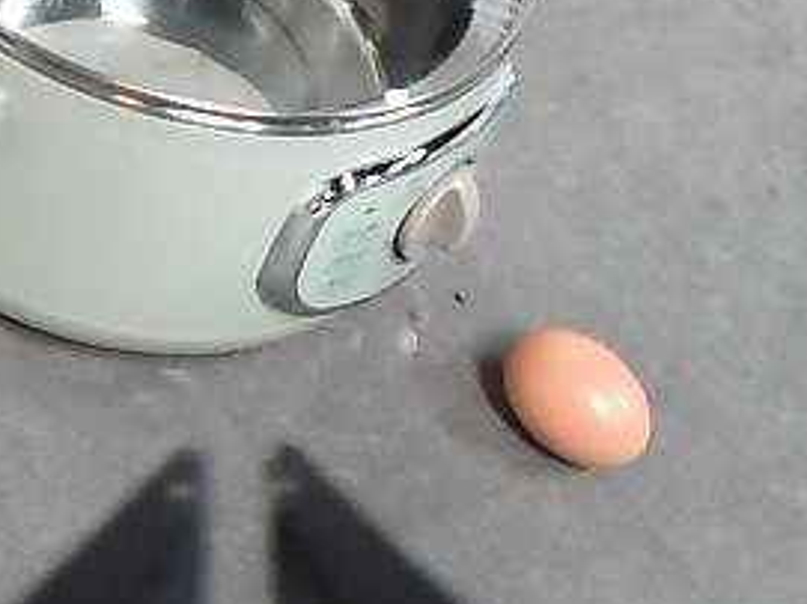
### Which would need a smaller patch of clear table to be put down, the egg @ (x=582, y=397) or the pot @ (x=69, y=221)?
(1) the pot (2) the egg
2

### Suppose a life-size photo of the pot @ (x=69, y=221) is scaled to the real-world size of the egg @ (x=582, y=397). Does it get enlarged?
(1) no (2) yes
1

